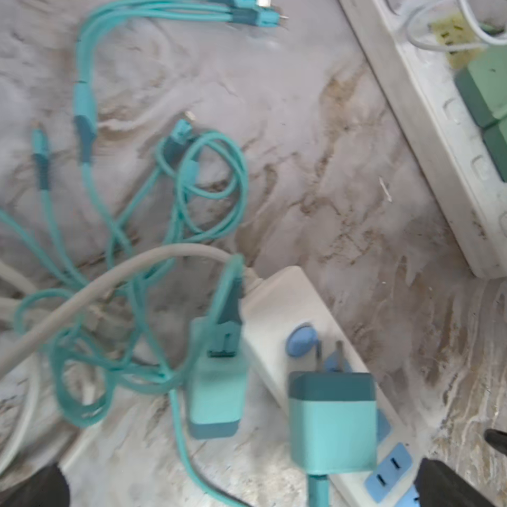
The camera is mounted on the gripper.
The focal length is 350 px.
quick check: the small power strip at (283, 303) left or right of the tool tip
Right
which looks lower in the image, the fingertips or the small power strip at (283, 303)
The fingertips
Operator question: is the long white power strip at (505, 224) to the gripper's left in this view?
No
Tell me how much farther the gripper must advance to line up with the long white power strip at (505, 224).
0.176 metres
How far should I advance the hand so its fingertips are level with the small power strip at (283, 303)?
0.111 metres
